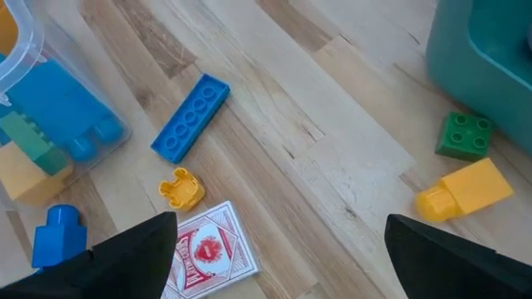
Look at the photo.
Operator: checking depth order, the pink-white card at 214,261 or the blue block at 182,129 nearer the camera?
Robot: The pink-white card.
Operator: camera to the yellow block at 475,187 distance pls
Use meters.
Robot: 0.23 meters.
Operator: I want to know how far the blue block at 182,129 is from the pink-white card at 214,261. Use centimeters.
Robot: 14 centimeters.
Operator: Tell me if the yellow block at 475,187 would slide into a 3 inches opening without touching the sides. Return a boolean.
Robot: True
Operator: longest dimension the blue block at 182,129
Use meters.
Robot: 0.10 meters.
